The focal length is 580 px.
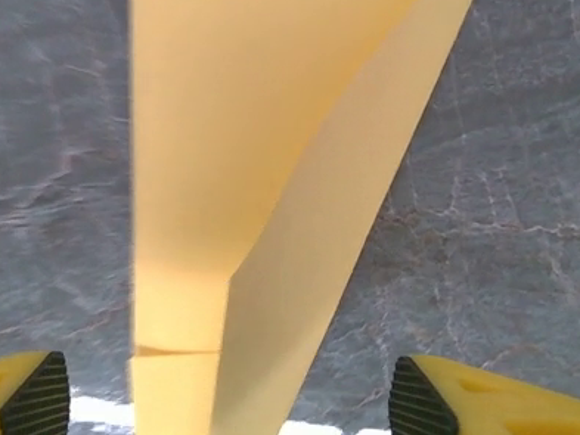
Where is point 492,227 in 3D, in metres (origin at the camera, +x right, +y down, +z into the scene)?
(0.046, 0.002, 0.138)

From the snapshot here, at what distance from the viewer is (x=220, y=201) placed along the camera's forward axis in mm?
140

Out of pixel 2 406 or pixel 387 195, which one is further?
pixel 387 195

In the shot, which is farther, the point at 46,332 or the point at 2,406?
the point at 46,332

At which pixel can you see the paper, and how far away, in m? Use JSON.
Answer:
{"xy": [238, 108], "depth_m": 0.137}

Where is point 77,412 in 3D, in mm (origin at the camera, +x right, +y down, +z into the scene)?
(-56, 52, 152)

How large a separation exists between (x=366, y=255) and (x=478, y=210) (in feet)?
0.091

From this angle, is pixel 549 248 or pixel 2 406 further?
pixel 549 248

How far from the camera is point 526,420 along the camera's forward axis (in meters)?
0.076

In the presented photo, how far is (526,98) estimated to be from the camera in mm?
133

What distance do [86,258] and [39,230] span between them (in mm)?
15

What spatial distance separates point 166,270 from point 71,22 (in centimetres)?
6.7

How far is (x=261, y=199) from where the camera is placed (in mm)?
139

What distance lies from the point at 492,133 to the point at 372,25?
0.037 m

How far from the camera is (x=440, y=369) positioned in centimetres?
8.7

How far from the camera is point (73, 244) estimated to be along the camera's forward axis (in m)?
0.145

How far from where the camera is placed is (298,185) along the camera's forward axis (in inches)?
5.26

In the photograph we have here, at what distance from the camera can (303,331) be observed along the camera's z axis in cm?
14.1
